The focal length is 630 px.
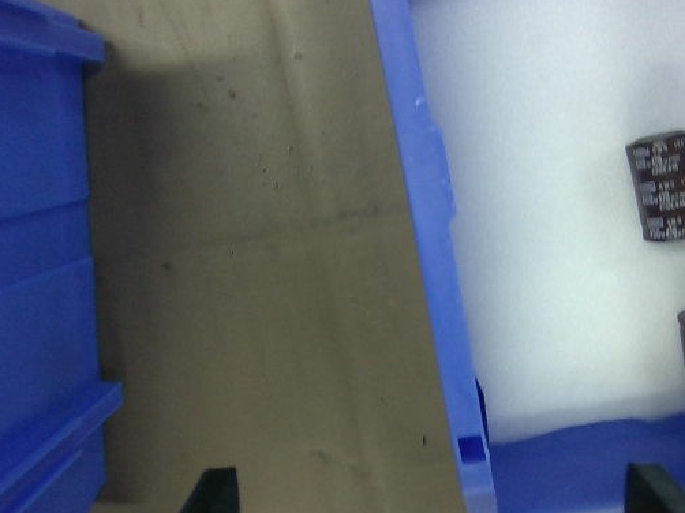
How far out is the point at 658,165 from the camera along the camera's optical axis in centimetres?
27.5

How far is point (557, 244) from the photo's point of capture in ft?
1.05

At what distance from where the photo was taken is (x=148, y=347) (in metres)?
0.37

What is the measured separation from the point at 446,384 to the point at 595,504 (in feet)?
0.45

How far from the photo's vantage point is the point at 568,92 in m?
0.30

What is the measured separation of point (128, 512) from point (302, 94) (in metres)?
0.27

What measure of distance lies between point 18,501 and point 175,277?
130mm

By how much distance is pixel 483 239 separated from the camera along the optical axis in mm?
322

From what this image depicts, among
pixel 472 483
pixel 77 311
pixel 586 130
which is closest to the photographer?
pixel 472 483

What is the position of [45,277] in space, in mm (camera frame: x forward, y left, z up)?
(312, 142, -10)

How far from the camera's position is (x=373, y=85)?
0.33m

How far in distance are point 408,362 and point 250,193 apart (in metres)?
0.13

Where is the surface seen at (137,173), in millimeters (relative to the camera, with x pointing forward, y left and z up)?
(349, 111, 45)

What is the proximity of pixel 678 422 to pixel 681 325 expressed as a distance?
0.188 feet

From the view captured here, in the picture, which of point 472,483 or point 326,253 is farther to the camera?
point 326,253

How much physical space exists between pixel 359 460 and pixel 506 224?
16.0 centimetres

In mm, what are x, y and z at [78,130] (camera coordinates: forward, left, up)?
(338, 137, 66)

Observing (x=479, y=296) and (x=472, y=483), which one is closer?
(x=472, y=483)

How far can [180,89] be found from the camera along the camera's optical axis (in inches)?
13.31

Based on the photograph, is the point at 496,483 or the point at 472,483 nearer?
the point at 472,483

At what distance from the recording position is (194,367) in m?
0.37

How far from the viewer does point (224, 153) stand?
342 millimetres

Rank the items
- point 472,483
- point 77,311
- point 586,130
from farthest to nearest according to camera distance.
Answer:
point 77,311 → point 586,130 → point 472,483
